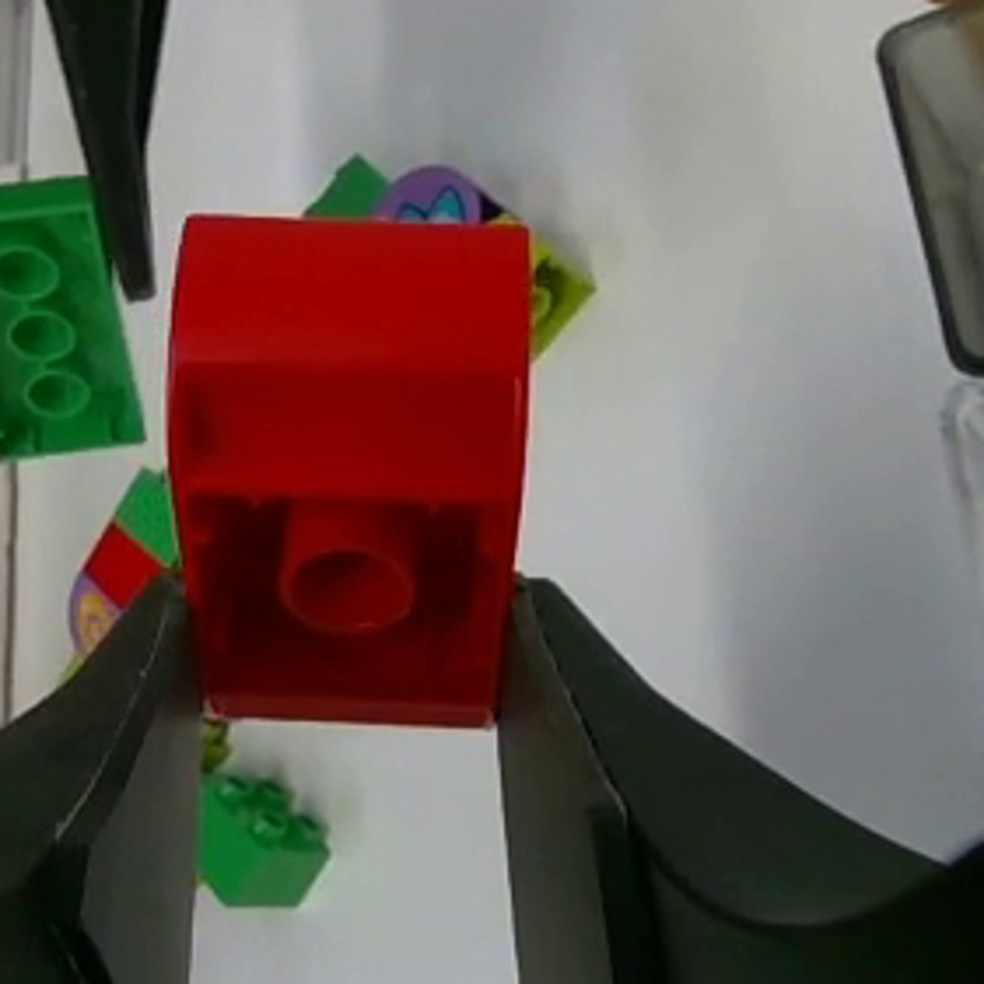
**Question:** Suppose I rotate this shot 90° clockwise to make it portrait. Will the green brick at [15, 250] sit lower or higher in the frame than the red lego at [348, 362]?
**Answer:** Higher

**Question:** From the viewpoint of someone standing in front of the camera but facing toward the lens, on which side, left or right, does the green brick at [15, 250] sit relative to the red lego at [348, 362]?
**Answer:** Right

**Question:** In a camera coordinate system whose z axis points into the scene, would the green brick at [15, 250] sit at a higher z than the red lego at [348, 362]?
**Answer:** Yes

